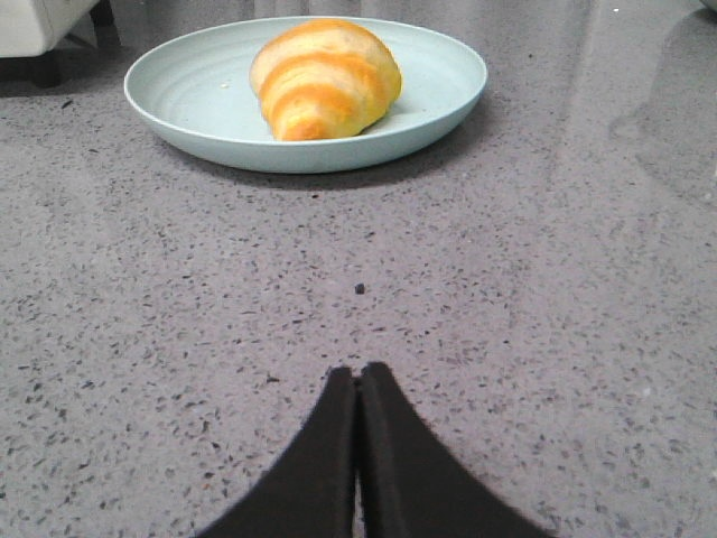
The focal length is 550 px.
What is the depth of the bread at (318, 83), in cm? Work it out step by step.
Physical span ≈ 7.7 cm
Endpoints: (260, 105), (392, 56)
Span in pixels = √((392 - 260)² + (105 - 56)²) = 141 px
Distance = focal length × physical span / span in pixels = 550 × 7.7 / 141 = 30.0 cm
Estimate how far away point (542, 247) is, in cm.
22.2
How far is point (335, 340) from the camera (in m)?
0.183
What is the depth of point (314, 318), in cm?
19.0
